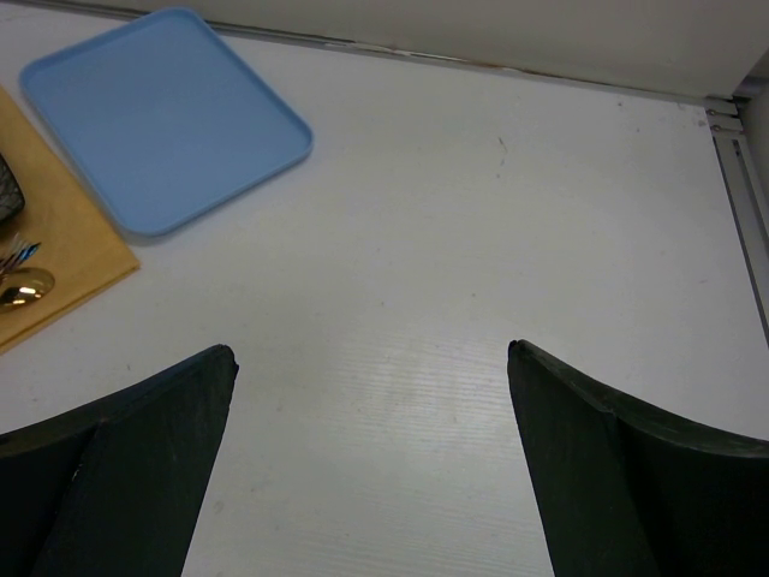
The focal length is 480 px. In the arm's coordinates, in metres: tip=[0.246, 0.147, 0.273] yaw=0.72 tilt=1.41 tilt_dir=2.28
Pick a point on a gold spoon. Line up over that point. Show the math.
Gold spoon: at (25, 285)
Spot straight below the gripper: (368, 484)
Gap right in the picture: about -0.307 m
Gap up in the picture: about 0.161 m
Picture right, in the arm's axes = (cos(yaw), sin(yaw)) = (cos(0.72), sin(0.72)) = (0.752, 0.659)
Picture up, in the arm's axes = (-sin(yaw), cos(yaw)) = (-0.659, 0.752)
Move = gap right * picture right + gap up * picture up = -0.307 * (0.752, 0.659) + 0.161 * (-0.659, 0.752) = (-0.337, -0.081) m
Goal = tip + move = (0.246, 0.147) + (-0.337, -0.081) = (-0.091, 0.066) m
Distance to move = sqrt((-0.337)^2 + (-0.081)^2) = 0.347 m
Already lined up (within 0.02 m)? 0.347 >= 0.02, so no
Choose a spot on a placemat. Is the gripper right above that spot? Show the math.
Placemat: at (84, 253)
Spot straight below the gripper: (368, 484)
Gap right in the picture: about -0.267 m
Gap up in the picture: about 0.197 m
Picture right, in the arm's axes = (cos(yaw), sin(yaw)) = (cos(0.72), sin(0.72)) = (0.752, 0.659)
Picture up, in the arm's axes = (-sin(yaw), cos(yaw)) = (-0.659, 0.752)
Move = gap right * picture right + gap up * picture up = -0.267 * (0.752, 0.659) + 0.197 * (-0.659, 0.752) = (-0.331, -0.028) m
Goal = tip + move = (0.246, 0.147) + (-0.331, -0.028) = (-0.085, 0.119) m
Distance to move = sqrt((-0.331)^2 + (-0.028)^2) = 0.332 m
Lined up (within 0.02 m)? 0.332 >= 0.02, so no
